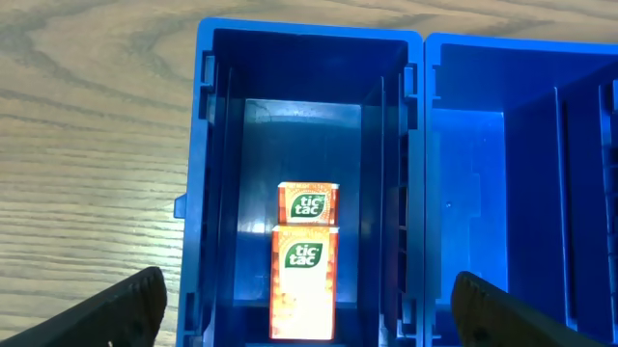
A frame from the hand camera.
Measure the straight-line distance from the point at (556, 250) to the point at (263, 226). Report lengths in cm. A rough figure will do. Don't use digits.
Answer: seventeen centimetres
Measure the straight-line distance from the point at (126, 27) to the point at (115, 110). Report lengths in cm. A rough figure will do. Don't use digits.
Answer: six centimetres
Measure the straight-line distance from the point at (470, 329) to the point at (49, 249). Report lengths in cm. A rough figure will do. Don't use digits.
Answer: twenty-four centimetres
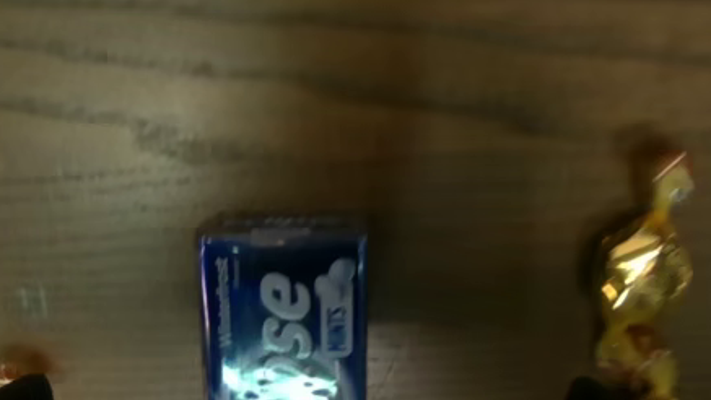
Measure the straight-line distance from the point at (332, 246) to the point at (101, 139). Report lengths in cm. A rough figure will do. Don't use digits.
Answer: seven centimetres
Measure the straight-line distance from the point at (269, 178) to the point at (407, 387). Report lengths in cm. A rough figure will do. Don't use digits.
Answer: seven centimetres
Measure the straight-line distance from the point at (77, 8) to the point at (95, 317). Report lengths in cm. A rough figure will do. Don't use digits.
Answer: eight centimetres
